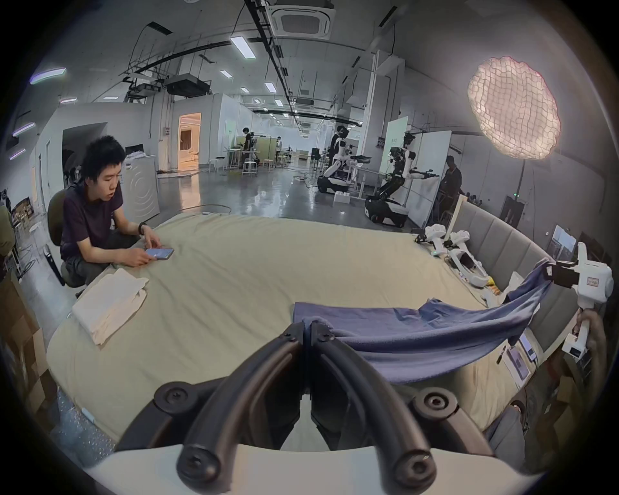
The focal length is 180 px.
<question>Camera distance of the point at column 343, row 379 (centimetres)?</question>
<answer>6.2 cm from the camera.</answer>
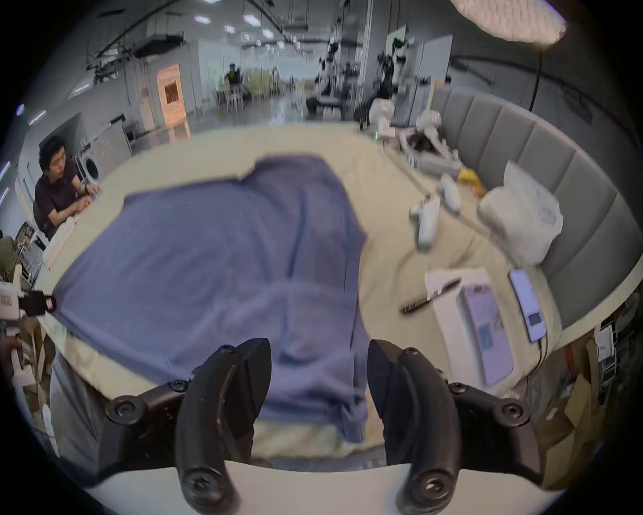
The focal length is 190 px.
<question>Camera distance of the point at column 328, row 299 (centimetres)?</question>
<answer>23.1 cm from the camera.</answer>
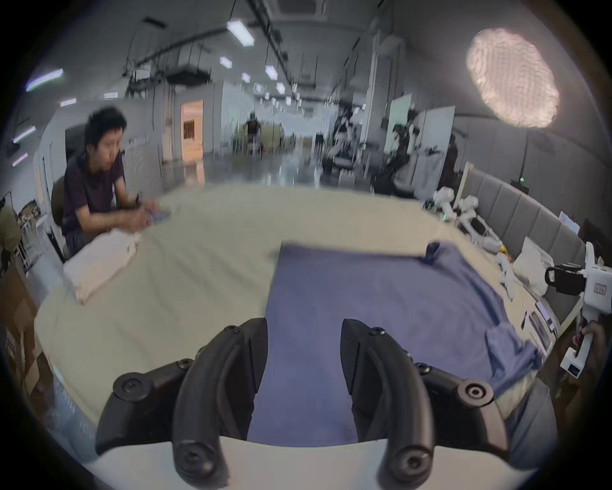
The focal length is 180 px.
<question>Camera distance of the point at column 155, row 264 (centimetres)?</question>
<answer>37.1 cm from the camera.</answer>
